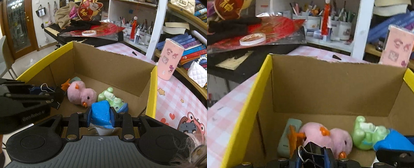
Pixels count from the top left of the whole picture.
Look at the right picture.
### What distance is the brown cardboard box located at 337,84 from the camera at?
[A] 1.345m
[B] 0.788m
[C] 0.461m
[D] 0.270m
[D] 0.270m

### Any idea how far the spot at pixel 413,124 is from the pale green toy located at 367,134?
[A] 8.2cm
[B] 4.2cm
[A] 8.2cm

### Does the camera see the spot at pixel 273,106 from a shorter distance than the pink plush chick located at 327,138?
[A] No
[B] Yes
[A] No

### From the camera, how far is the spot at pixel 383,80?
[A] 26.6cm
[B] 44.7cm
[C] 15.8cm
[A] 26.6cm

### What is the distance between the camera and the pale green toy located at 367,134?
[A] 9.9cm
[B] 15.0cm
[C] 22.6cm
[C] 22.6cm

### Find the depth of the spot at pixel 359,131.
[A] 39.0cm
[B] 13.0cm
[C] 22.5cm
[C] 22.5cm

